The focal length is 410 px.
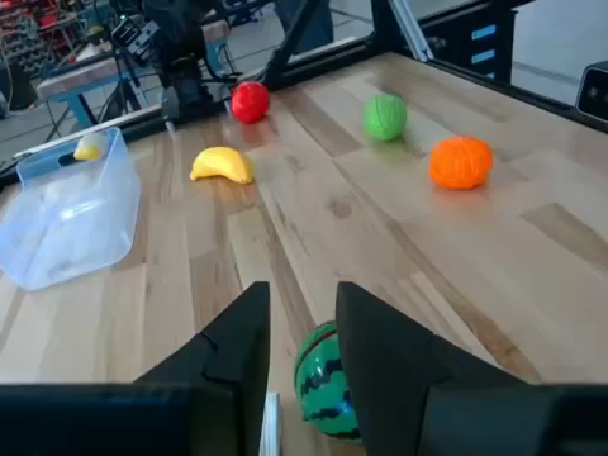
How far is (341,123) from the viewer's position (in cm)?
55.9

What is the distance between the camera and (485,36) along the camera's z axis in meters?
0.784

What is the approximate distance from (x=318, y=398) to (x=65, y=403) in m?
0.177

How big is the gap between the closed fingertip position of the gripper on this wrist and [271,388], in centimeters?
17.4

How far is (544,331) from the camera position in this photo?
255 mm

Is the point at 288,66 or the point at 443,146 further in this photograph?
the point at 288,66

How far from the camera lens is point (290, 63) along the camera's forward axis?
758 mm

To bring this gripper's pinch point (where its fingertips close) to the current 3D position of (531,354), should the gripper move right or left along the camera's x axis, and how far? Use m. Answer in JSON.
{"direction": "right", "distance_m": 0.129}

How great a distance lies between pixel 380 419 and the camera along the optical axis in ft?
0.254

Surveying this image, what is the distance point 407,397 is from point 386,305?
2.7 centimetres

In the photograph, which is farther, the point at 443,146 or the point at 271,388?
the point at 443,146

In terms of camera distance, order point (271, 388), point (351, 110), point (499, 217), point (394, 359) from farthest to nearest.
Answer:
point (351, 110) > point (499, 217) > point (271, 388) > point (394, 359)

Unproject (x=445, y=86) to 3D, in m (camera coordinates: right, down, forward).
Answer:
(0.191, -0.193, 0.575)

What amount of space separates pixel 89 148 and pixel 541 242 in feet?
2.157

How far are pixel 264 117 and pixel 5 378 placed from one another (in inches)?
18.95

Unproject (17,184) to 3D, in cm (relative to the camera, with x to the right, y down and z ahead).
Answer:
(-51.3, -7.8, 69.1)

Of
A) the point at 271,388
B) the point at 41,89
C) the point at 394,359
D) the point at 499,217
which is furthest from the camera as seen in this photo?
the point at 41,89

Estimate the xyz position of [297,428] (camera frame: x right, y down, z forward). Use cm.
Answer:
(-0.4, 11.6, 23.5)

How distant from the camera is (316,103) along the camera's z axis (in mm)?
643

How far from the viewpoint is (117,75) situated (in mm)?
1603

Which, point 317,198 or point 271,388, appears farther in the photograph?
point 317,198

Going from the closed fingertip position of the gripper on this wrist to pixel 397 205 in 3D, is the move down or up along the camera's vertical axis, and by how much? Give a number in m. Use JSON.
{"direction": "up", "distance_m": 0.040}

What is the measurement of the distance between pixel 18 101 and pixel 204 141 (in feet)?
18.769

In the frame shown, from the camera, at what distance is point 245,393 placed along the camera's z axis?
64mm

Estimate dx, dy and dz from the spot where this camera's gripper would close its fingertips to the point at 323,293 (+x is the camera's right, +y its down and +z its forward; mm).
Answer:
(13, 30, 208)

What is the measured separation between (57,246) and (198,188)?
0.176m

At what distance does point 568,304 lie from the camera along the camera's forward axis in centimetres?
26.6
